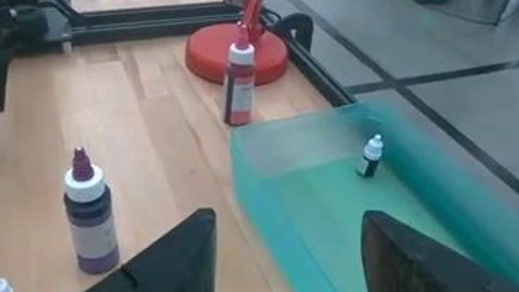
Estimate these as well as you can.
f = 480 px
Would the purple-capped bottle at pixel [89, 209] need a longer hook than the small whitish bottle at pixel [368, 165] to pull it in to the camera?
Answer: No
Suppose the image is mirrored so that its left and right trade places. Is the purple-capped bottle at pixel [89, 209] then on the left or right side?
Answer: Right
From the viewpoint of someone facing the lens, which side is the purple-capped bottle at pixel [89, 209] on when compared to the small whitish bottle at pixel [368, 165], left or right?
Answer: Right
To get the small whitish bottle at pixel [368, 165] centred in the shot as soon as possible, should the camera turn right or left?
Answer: Right
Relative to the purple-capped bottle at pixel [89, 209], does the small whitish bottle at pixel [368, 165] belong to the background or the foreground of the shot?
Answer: The background
